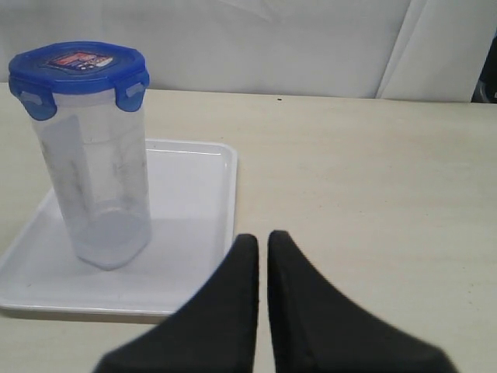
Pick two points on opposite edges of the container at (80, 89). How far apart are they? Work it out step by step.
Actual size ~ 18.2 cm
Edge pixels: (78, 42), (81, 258)
Size in pixels = sqrt((81 - 78)**2 + (258 - 42)**2) = 216 px
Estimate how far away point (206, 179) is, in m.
0.47
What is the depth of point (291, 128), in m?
0.60
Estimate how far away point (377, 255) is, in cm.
38.3
